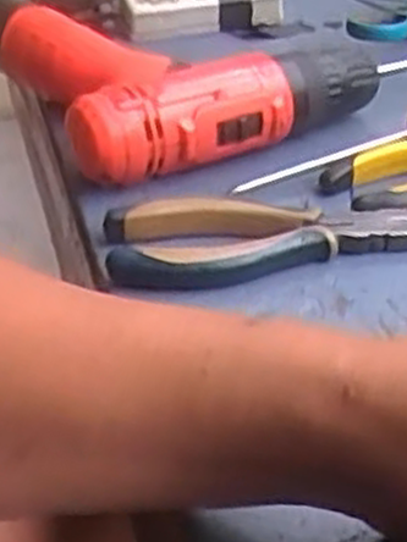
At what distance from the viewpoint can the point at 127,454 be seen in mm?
281

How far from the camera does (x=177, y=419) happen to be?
0.273 m

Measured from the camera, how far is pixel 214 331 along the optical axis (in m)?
0.273

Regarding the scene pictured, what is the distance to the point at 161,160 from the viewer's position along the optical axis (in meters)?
0.482

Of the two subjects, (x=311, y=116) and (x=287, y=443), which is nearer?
(x=287, y=443)

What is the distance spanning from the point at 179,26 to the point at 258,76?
0.584 ft

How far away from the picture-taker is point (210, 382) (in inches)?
10.59

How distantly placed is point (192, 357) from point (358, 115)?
0.327 m

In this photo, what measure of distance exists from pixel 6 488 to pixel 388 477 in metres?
0.121

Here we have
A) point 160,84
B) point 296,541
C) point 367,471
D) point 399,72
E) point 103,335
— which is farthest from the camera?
point 399,72

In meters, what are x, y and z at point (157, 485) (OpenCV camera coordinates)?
(-0.014, 0.064, 0.287)

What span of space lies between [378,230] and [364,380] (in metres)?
0.209

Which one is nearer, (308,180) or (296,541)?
(296,541)

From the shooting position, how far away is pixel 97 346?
0.281m

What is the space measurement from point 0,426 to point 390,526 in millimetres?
118

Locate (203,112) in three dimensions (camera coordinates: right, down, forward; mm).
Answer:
(0, -81, 484)

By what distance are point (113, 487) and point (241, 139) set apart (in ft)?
0.839

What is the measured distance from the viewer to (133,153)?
0.475 metres

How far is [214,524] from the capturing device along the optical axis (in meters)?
0.319

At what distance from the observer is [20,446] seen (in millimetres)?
286

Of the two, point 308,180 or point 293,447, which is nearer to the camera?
point 293,447

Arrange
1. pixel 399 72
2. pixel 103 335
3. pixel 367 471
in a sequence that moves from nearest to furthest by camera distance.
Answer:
pixel 367 471 < pixel 103 335 < pixel 399 72

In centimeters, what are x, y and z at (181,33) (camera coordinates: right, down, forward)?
(-1.5, -16.7, 66.4)
